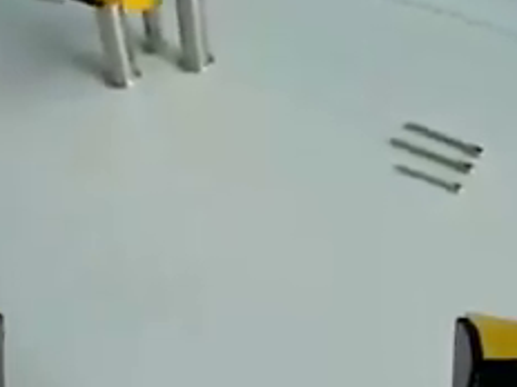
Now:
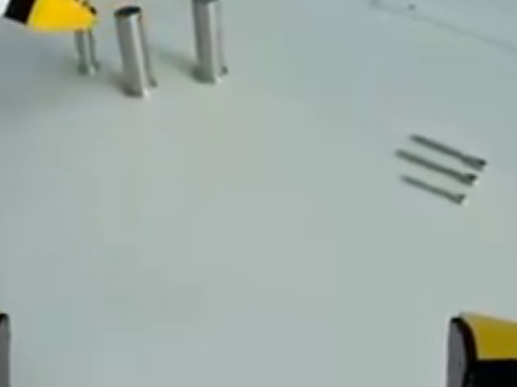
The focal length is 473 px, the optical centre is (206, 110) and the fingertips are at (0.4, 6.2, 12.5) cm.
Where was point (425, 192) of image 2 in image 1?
[420, 182]
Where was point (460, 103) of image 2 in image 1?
[454, 90]
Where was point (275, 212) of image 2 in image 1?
[264, 205]
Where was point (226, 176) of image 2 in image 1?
[213, 168]
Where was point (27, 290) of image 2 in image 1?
[16, 286]
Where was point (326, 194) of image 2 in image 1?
[317, 186]
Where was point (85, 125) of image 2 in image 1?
[75, 116]
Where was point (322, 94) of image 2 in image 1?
[312, 82]
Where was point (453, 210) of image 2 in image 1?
[449, 200]
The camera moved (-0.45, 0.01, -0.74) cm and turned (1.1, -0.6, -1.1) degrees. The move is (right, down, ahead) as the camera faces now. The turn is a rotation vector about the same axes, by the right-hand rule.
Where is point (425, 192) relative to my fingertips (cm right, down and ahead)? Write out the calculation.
Same point in image 1: (420, 182)
Lens distortion: too large to triangulate
Depth: about 24.8 cm
Right of the camera: about 12.5 cm
Down from the camera: about 4.7 cm
From the fingertips = (right, down, depth) - fingertips = (12.5, 4.7, 24.8) - (0.4, 6.2, 12.5) = (12.1, -1.5, 12.3) cm
Would closing now pinch that exact spot? no
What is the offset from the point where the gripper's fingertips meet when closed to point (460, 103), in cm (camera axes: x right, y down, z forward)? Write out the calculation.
Same point in image 1: (454, 90)
Lens distortion: too large to triangulate
Depth: about 31.3 cm
Right of the camera: about 18.7 cm
Down from the camera: about -0.5 cm
From the fingertips = (right, down, depth) - fingertips = (18.7, -0.5, 31.3) - (0.4, 6.2, 12.5) = (18.3, -6.7, 18.8) cm
Would closing now pinch that exact spot? no
